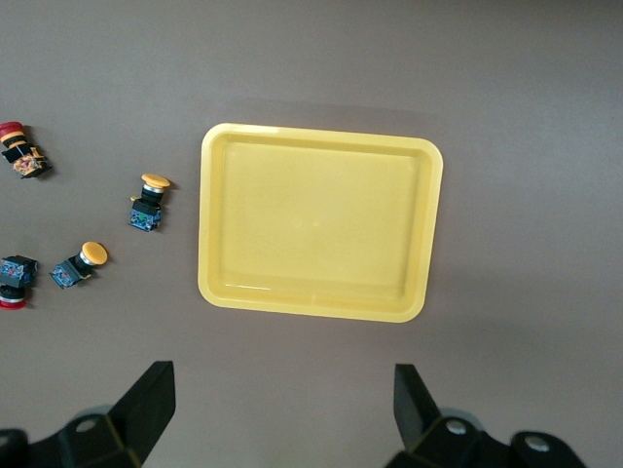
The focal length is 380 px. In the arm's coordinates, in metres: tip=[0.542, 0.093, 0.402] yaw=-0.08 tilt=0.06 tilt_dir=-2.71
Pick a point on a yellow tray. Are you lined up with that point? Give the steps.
Yellow tray: at (321, 220)
Going straight down, the gripper lands at: (317, 236)
Offset right in the picture ≈ 0.006 m
Offset up in the picture ≈ 0.024 m
Picture right, in the arm's axes = (cos(yaw), sin(yaw)) = (cos(-0.08), sin(-0.08)) = (0.997, -0.080)
Picture up, in the arm's axes = (-sin(yaw), cos(yaw)) = (0.080, 0.997)
Move = offset right * picture right + offset up * picture up = 0.006 * (0.997, -0.080) + 0.024 * (0.080, 0.997) = (0.008, 0.023) m
New position = tip + move = (0.542, 0.093) + (0.008, 0.023) = (0.550, 0.116) m
Length of the move = sqrt(0.008^2 + 0.023^2) = 0.024 m
Lined up (within 0.02 m)? 0.024 >= 0.02, so no
